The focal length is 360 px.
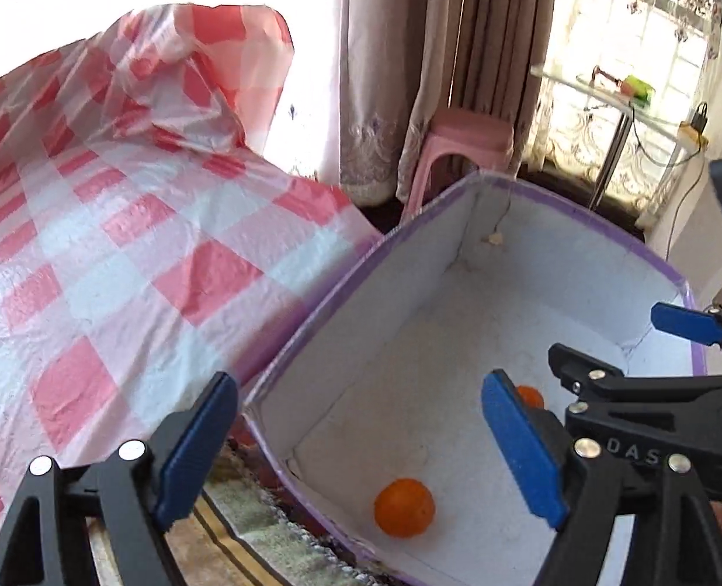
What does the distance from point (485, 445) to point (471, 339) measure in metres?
0.106

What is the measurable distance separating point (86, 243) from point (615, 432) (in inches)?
13.67

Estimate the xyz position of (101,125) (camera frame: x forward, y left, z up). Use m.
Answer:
(0.363, 0.362, 0.230)

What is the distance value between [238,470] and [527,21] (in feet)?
4.921

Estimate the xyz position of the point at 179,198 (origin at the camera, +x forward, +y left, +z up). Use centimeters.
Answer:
(27.0, 15.5, 7.9)

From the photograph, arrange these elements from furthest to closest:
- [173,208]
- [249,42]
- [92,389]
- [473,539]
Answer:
[249,42] > [173,208] > [473,539] > [92,389]

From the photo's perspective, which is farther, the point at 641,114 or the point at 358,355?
the point at 641,114

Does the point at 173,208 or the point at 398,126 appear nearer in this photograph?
the point at 173,208

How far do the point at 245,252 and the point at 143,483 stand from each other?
7.21 inches

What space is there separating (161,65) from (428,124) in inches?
35.90

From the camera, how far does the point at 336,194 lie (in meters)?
0.273

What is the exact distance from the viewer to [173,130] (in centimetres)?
30.9

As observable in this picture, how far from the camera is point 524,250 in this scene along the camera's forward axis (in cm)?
34.7

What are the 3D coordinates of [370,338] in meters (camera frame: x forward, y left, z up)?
(0.279, -0.007, -0.035)

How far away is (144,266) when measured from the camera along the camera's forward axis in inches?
8.46

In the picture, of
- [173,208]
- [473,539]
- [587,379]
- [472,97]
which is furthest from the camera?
[472,97]

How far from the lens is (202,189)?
11.00 inches

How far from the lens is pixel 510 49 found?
106.3 cm

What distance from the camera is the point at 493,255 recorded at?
37.1 cm

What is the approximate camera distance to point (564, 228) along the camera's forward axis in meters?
0.307

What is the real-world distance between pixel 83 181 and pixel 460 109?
1.185 meters

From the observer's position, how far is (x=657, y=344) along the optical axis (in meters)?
0.264
